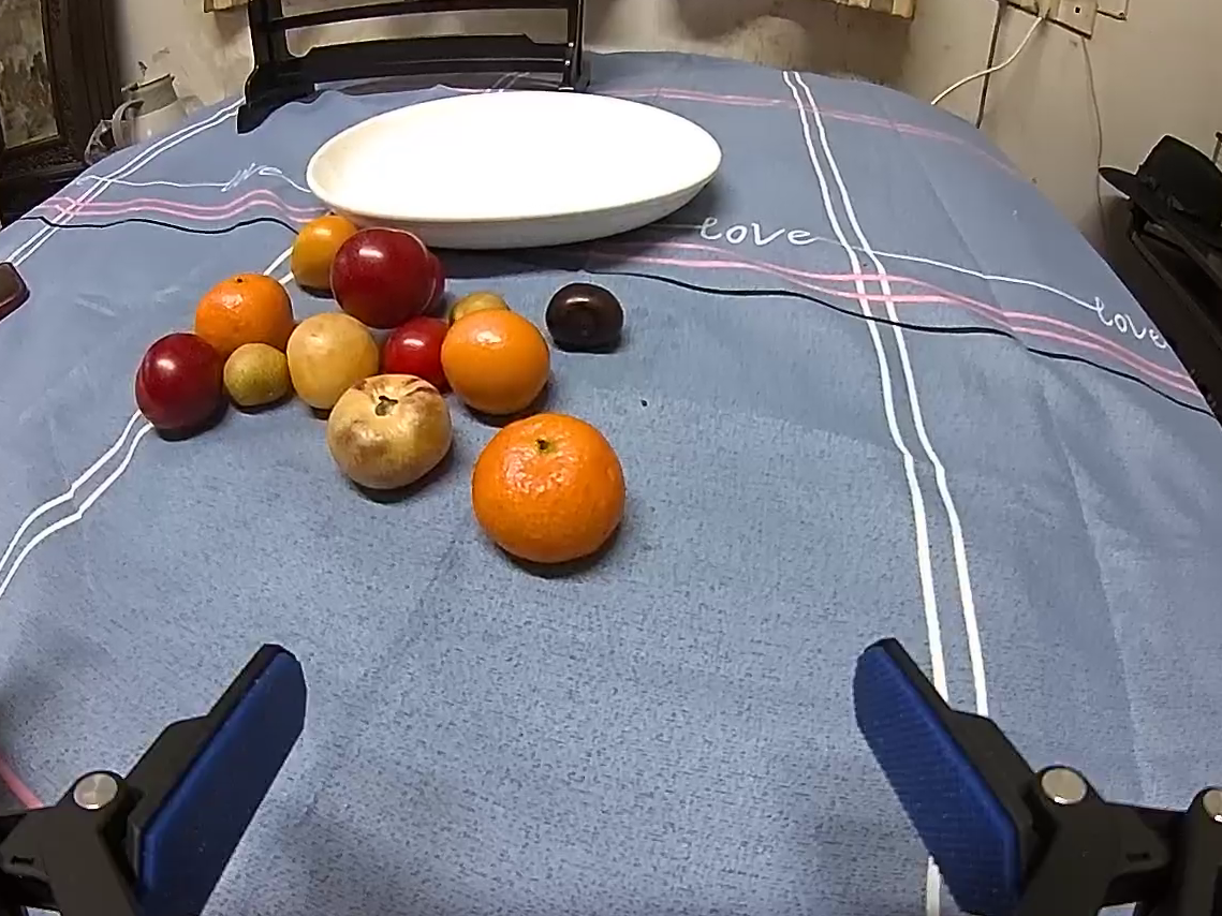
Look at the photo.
Q: Should the camera pan left to bring the apple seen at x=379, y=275 to the centre of the shot?
(A) no (B) yes
A: B
Q: Cutting the print down the middle and keeping only the left piece, would you still have most of the apple?
(A) no (B) yes
A: B
